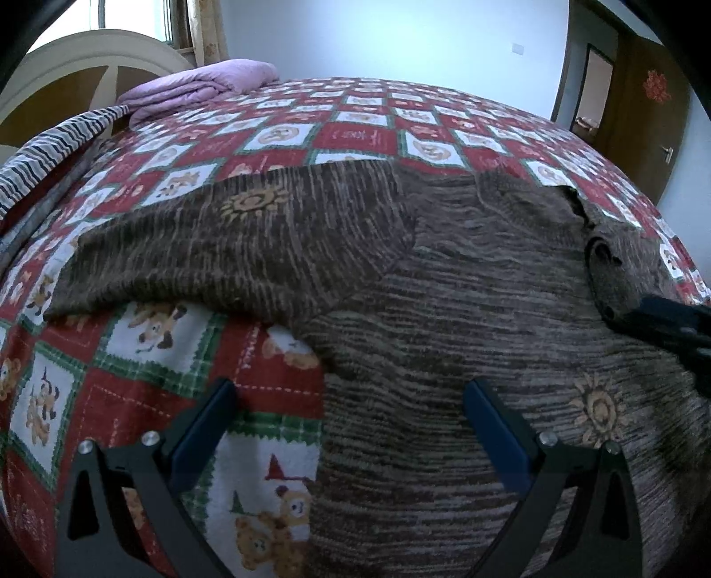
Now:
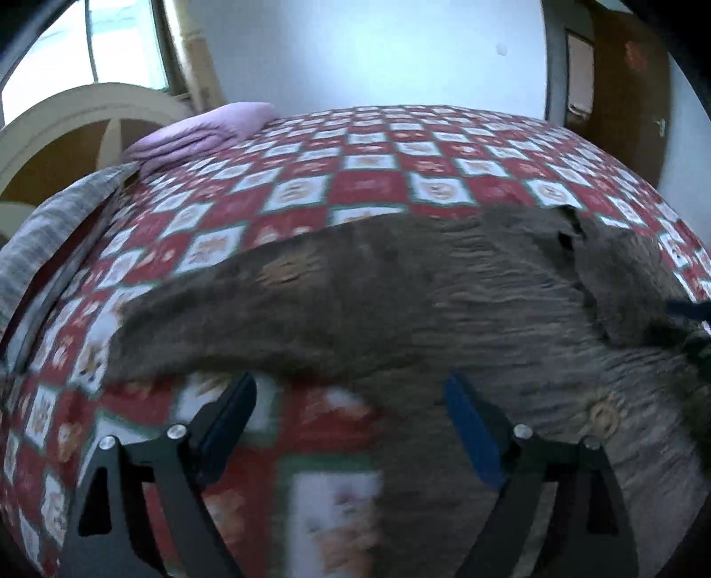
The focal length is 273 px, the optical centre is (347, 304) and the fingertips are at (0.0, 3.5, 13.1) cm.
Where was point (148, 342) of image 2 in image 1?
[96, 272]
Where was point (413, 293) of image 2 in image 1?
[389, 234]
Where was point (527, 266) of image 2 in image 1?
[522, 232]
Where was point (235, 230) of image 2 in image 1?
[209, 166]
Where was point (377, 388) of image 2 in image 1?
[333, 332]
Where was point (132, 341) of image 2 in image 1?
[81, 271]
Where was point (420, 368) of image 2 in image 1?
[389, 315]
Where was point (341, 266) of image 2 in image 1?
[311, 200]
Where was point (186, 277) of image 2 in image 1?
[149, 207]
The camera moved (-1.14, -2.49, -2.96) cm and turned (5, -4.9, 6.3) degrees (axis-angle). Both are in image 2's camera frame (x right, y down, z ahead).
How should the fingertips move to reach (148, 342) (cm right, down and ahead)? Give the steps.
Match in image 1: (96, 272)
Lens distortion: too large to triangulate
Depth ≈ 19.2 cm
Right of the camera ≈ -17.5 cm
Down from the camera ≈ 3.3 cm
Offset = (right, down, depth) − fingertips = (-17.5, 3.3, 19.2) − (0.0, 3.5, 13.1) = (-17.5, -0.2, 6.1) cm
If I closed now, would that point be between the fingertips? no
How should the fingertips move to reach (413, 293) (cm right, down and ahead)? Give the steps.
Match in image 1: (389, 234)
Lens distortion: small
Corrected for the turn = (389, 234) rotated by (-5, 4.9, -6.3) degrees = (406, 253)
Shift in y = 253 − 293 = -40 px
Pixels from centre = 253 − 304 = -51 px
Depth = (focal length × move down − pixels from centre × move ahead) ÷ shift = (273 × (-2.49) − (-51) × (-2.96)) ÷ (-40) = (-679.77 − 150.96) ÷ (-40) = -830.73 ÷ (-40) = 20.8 cm
Right of the camera = (x − centre x) × depth ÷ focal length = (413 − 347) × 20.8 ÷ 273 = 5.0 cm
Down from the camera = (y − centre y) × depth ÷ focal length = (293 − 304) × 20.8 ÷ 273 = -0.8 cm
Offset = (right, down, depth) − fingertips = (5.0, -0.8, 20.8) − (0.0, 3.5, 13.1) = (5.0, -4.3, 7.7) cm
If I closed now, would that point be between the fingertips? no
